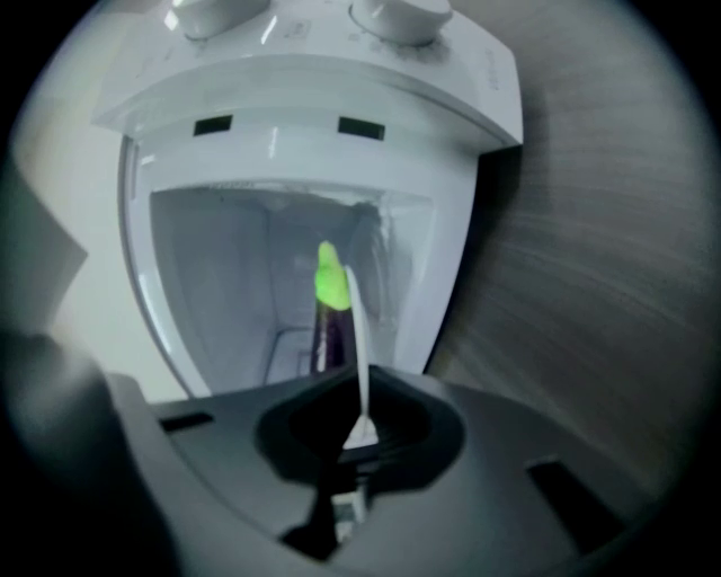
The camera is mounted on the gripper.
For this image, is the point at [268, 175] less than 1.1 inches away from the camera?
no

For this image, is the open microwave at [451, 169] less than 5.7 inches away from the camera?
yes

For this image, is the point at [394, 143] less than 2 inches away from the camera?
no

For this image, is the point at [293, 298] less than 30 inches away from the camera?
yes

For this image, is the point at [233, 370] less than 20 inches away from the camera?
yes

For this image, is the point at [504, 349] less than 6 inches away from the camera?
yes

